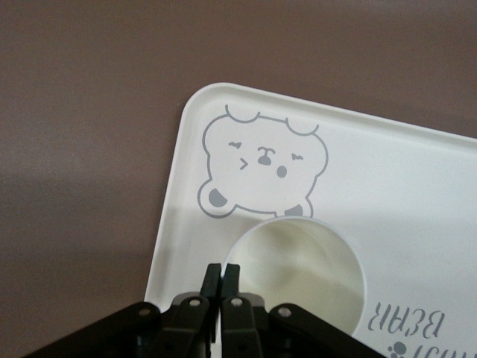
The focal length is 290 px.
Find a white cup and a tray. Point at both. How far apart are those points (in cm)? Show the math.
White cup: at (294, 260), depth: about 22.2 cm
Tray: at (261, 156), depth: about 23.3 cm
Gap in the image plane: about 8.5 cm
Depth gap = 23.3 - 22.2 = 1.1 cm
Straight-line distance = sqrt(gap in the image plane^2 + depth gap^2) = sqrt(8.5^2 + 1.1^2) = 8.6 cm
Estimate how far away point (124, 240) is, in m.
0.22
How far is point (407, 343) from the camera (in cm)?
23.7
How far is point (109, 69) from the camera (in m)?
0.23
